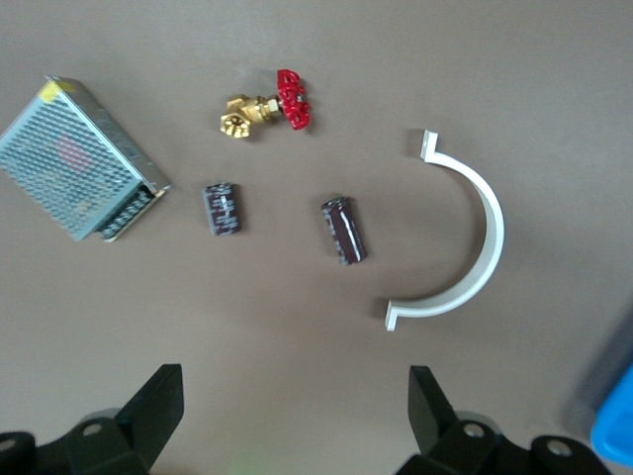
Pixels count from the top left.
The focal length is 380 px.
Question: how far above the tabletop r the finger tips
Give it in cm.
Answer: 23.9

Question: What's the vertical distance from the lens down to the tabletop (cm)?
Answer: 37.4

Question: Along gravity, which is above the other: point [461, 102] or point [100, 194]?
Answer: point [100, 194]

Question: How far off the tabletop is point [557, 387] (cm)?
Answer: 0.0

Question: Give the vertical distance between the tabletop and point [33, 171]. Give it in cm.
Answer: 3.0

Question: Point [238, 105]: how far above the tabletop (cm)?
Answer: 2.4

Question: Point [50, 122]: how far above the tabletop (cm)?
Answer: 3.5

